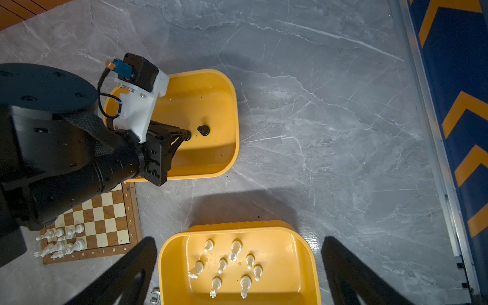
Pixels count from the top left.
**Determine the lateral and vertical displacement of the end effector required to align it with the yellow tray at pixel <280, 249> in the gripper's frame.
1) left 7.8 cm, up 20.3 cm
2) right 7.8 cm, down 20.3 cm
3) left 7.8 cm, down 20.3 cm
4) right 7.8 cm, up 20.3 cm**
2

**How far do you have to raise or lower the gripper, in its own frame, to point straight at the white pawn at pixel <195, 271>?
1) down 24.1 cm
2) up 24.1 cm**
1

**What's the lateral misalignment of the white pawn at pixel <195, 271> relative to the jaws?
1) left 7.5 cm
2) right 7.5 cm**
1

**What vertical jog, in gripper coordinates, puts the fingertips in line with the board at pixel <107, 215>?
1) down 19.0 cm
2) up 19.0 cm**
1

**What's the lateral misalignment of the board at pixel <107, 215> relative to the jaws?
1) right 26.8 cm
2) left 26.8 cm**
2

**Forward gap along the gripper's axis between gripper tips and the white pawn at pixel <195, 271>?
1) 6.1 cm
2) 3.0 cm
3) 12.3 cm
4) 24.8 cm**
3

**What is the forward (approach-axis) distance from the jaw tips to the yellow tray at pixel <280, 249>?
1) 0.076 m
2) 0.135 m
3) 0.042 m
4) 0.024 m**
2

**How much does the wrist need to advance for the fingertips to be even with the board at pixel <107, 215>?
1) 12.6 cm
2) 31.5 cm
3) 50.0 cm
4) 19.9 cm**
4

